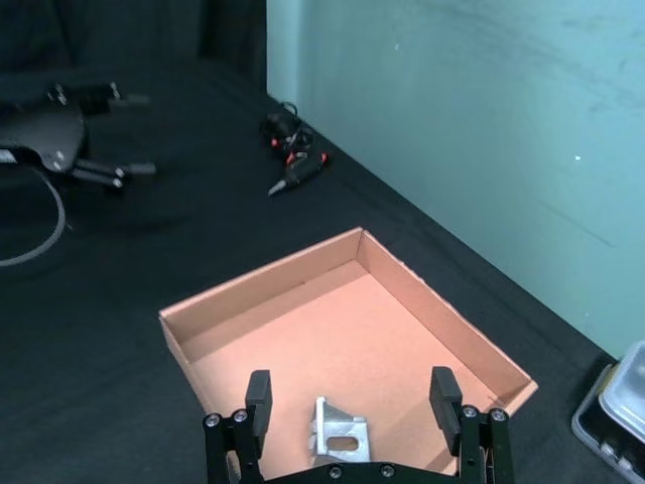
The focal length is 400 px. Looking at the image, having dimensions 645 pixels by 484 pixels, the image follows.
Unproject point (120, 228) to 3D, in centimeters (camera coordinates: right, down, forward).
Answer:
(-20.4, -1.5, 40.0)

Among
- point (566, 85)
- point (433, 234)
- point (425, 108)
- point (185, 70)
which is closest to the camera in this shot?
point (433, 234)

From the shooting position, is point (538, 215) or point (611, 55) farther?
point (538, 215)

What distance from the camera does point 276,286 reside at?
0.357 m

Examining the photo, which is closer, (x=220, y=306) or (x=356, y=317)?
(x=220, y=306)

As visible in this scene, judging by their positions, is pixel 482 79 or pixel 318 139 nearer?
pixel 318 139

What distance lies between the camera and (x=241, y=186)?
0.482 meters

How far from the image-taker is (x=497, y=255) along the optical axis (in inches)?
29.51

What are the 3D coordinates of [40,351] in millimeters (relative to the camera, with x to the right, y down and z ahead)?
(-211, 82, 296)

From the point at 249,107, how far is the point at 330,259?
0.362 metres

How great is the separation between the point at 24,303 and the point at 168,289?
0.112m

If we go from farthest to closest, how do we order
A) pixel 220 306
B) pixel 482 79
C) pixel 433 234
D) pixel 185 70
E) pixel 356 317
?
1. pixel 185 70
2. pixel 482 79
3. pixel 433 234
4. pixel 356 317
5. pixel 220 306

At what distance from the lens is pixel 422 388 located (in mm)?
319

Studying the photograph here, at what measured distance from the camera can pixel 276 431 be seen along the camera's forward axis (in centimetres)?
27.8

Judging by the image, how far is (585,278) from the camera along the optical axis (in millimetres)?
629

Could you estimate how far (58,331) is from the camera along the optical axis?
0.309 metres

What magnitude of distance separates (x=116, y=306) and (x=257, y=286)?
0.393 feet

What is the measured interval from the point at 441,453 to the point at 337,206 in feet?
0.937

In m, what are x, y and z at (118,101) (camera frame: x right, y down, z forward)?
(-0.178, -0.124, 0.344)

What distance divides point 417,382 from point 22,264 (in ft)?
1.173

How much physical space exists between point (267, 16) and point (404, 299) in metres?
0.812

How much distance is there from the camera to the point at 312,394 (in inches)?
11.88

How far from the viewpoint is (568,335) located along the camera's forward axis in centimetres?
38.2
